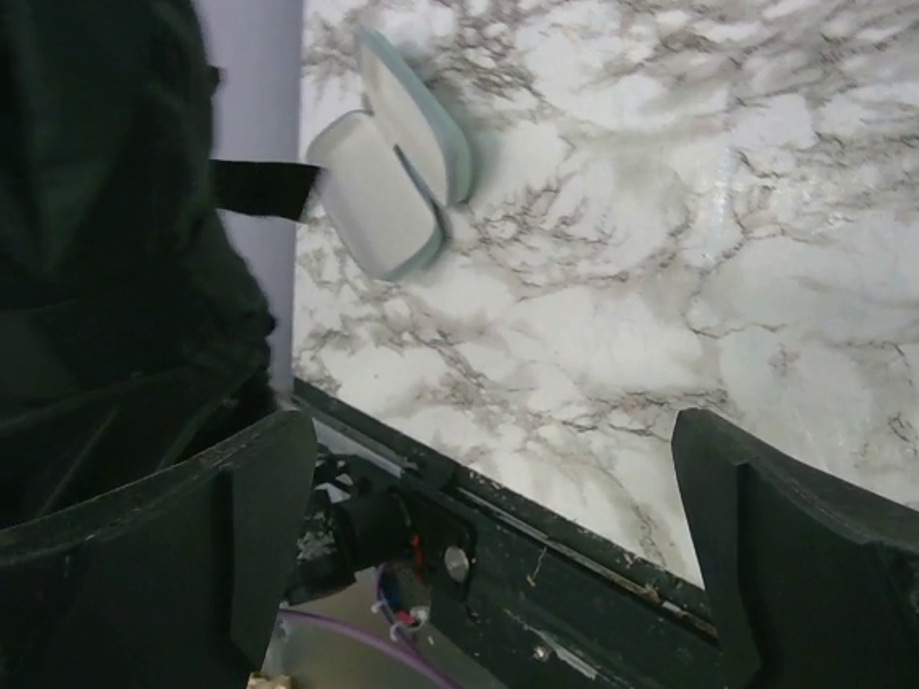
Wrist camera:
For alignment with the case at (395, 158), the direction of travel is left.
The image puts the case at a depth of 54.5 centimeters.
